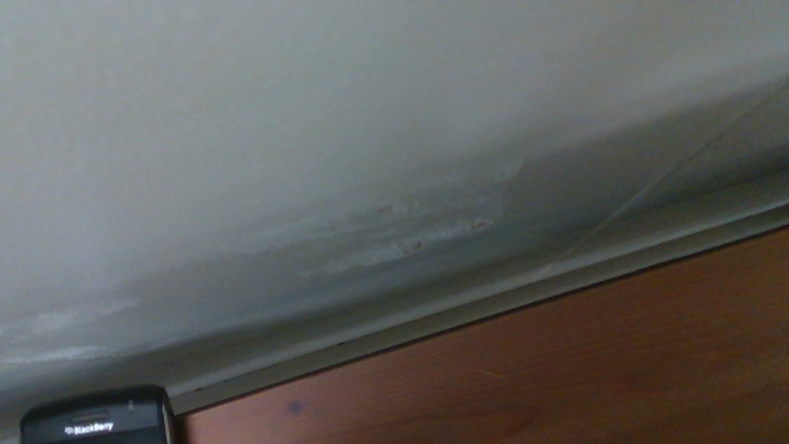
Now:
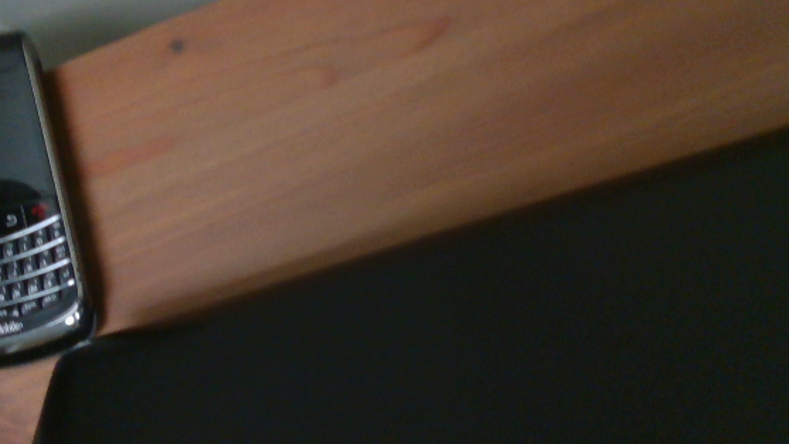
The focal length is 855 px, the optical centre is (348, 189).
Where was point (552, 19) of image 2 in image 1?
[629, 420]
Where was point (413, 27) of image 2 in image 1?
[505, 413]
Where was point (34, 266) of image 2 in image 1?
out of view
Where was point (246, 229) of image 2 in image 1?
out of view
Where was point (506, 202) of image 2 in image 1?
out of view
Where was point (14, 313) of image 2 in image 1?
out of view
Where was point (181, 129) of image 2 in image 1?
out of view
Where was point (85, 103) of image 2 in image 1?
out of view
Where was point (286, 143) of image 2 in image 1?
out of view
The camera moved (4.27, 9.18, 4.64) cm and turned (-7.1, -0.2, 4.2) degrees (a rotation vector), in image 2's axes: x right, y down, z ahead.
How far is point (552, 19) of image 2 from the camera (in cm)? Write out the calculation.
In image 1: (629, 420)
Lens distortion: small
With the camera's turn undone = (629, 420) rotated by (7.1, 0.2, -4.2) degrees = (638, 289)
Shift in y = 289 - 19 = 270 px
Pixels from centre = 289 - 189 = 100 px
Depth = (focal length * move down - pixels from centre * move ahead) / shift = (855 * 9.18 - 100 * 4.64) / 270 = (7848.9 - 464) / 270 = 7384.9 / 270 = 27.4 cm
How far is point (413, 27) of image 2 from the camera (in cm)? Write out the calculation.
In image 1: (505, 413)
Lens distortion: small
With the camera's turn undone = (505, 413) rotated by (7.1, 0.2, -4.2) degrees = (516, 291)
Shift in y = 291 - 27 = 264 px
Pixels from centre = 291 - 189 = 102 px
Depth = (focal length * move down - pixels from centre * move ahead) / shift = (855 * 9.18 - 102 * 4.64) / 264 = (7848.9 - 473.28) / 264 = 7375.62 / 264 = 27.9 cm
